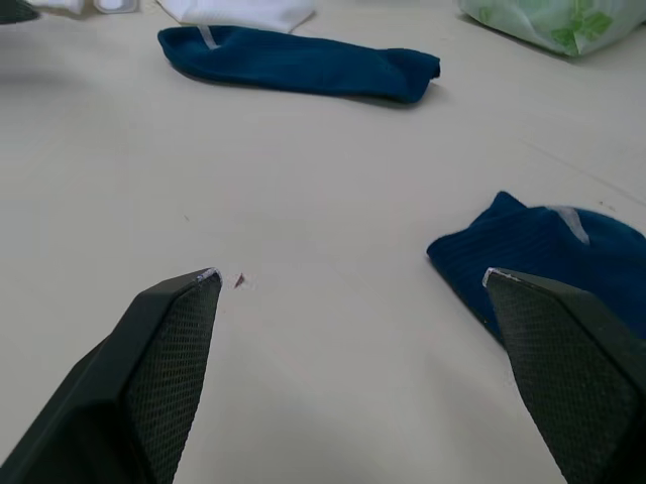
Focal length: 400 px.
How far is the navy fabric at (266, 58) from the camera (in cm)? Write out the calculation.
Real size ≈ 20.1 cm
Opposite edges: (161, 45), (429, 80)
Apparent size = sqrt((429 - 161)^2 + (80 - 45)^2) = 270 px
Depth = focal length * real size / apparent size = 400 * 20.1 / 270 = 29.8 cm
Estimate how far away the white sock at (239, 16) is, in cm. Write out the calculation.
Real size ≈ 12.4 cm
Opposite edges: (173, 16), (308, 16)
Apparent size = 308 - 173 = 135 px
Depth = focal length * real size / apparent size = 400 * 12.4 / 135 = 36.7 cm
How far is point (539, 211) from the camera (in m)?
0.210
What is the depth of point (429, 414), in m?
0.128
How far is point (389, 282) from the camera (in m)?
0.185
